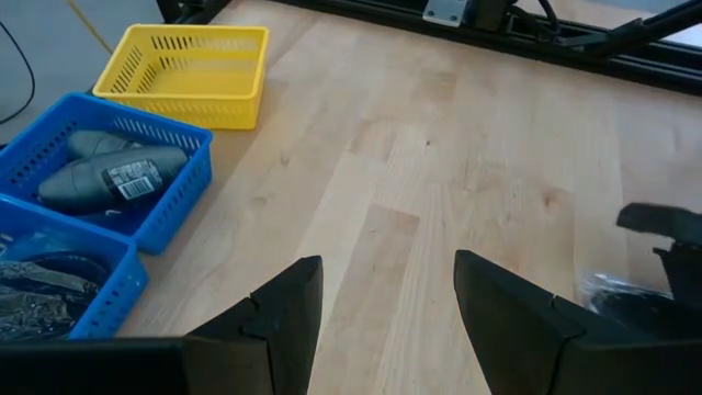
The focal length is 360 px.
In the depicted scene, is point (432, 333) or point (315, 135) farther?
point (315, 135)

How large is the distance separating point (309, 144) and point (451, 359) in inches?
9.52

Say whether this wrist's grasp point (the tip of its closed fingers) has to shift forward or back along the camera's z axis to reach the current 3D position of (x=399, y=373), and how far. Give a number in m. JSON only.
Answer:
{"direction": "forward", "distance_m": 0.152}

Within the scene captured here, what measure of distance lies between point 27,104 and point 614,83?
210.8 centimetres

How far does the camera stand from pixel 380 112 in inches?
15.88

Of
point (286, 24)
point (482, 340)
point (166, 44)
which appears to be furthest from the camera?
point (286, 24)

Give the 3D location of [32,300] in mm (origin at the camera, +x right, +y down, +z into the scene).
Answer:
(-213, 66, 233)

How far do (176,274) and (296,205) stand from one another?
0.118 metres

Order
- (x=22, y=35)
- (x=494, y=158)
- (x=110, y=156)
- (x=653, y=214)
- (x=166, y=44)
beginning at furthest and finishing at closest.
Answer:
(x=22, y=35) > (x=166, y=44) > (x=494, y=158) > (x=110, y=156) > (x=653, y=214)

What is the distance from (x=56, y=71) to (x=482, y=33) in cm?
203.5

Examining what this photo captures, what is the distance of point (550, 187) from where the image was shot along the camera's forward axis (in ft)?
1.164

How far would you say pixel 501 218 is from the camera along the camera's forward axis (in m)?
0.333

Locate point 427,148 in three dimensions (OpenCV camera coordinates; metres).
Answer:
(0.078, -0.056, 0.377)

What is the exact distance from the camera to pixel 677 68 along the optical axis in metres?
0.437

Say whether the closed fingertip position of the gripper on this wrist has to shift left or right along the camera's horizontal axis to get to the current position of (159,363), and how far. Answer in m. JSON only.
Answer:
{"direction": "left", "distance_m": 0.030}

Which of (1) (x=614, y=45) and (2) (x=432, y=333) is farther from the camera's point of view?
(1) (x=614, y=45)

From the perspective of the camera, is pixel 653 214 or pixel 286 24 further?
pixel 286 24

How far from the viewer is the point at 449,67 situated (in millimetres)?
450

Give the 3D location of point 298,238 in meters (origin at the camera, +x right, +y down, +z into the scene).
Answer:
(-0.049, 0.034, 0.317)

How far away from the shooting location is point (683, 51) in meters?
0.447

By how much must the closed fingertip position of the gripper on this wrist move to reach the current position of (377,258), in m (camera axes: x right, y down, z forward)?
(0.011, 0.031, 0.200)

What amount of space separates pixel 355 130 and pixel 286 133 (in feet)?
0.245

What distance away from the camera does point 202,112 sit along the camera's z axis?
0.351 m

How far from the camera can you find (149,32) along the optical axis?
1.273 feet

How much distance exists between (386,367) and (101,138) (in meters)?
0.309

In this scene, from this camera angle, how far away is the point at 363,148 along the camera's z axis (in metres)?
0.374

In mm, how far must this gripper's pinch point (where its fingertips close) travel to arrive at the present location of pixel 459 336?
201
